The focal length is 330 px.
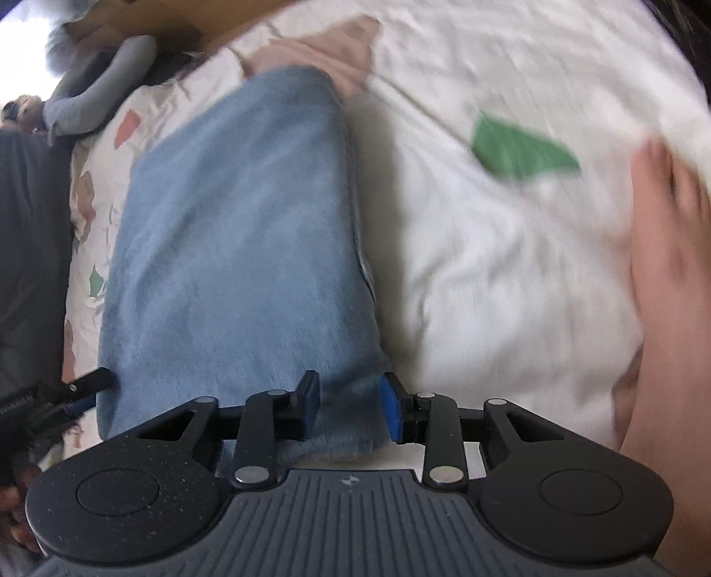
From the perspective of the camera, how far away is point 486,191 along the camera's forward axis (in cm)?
17.0

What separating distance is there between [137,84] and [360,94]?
0.482m

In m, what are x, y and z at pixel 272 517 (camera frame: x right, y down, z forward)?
(-0.013, 0.033, 0.041)

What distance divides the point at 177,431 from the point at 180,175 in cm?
22.0

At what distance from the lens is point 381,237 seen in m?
0.197

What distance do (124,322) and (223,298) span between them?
0.099 meters

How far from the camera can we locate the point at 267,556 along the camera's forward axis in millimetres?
34

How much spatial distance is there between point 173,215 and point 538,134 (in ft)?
0.836

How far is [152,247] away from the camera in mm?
210

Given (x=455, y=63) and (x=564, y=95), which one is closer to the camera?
(x=564, y=95)

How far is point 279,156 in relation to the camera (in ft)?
0.641

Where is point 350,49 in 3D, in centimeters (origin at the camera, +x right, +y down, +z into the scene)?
(-0.4, -24.0, 24.7)

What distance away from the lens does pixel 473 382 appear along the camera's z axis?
0.158m

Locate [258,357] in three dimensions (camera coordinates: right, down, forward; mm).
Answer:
(-48, 28, 157)

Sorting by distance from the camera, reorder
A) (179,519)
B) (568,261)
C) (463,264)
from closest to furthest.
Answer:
1. (179,519)
2. (568,261)
3. (463,264)

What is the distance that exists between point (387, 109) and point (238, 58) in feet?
0.912

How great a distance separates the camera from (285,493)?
1.86 inches

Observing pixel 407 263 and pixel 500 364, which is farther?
pixel 407 263

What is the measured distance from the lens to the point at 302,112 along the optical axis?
196 millimetres

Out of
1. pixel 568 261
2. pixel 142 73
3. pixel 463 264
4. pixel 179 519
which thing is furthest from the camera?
pixel 142 73

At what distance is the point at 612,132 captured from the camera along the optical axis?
0.454 feet

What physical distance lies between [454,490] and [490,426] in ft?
0.093
